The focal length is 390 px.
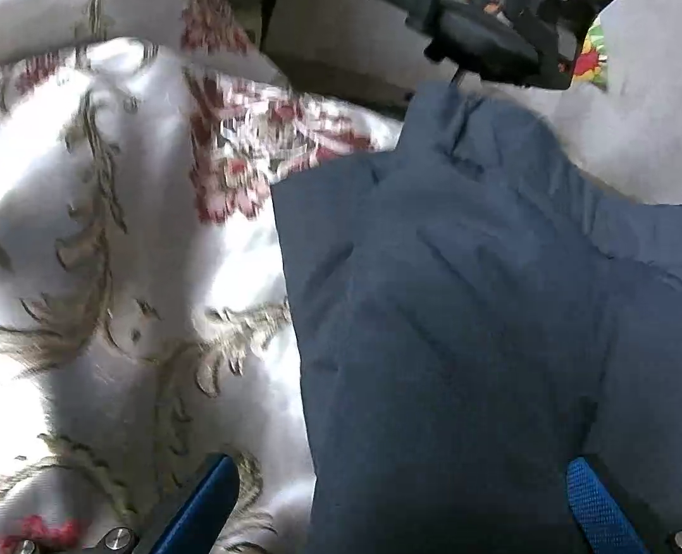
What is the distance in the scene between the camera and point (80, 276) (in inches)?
4.93

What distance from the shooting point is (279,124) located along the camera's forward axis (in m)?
0.30

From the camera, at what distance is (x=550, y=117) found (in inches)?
61.52

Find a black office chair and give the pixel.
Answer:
[523, 12]

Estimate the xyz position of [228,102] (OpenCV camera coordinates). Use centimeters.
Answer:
(-9.7, -14.8, 29.5)

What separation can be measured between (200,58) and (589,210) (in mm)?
331

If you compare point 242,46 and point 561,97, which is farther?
point 561,97

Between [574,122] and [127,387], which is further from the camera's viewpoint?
[574,122]

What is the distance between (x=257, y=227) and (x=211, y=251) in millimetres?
35

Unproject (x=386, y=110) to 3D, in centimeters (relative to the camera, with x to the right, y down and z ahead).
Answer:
(11.7, -49.6, 107.0)

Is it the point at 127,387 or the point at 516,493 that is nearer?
the point at 516,493

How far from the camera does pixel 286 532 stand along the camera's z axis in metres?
0.14

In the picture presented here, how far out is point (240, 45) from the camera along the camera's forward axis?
34.9 centimetres

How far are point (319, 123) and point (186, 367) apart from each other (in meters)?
0.23

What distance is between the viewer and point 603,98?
4.608 ft

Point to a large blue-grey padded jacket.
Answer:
(523, 328)

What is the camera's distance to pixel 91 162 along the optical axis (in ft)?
0.51

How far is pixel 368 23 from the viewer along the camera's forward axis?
1.34 meters

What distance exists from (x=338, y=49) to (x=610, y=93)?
49.76 inches
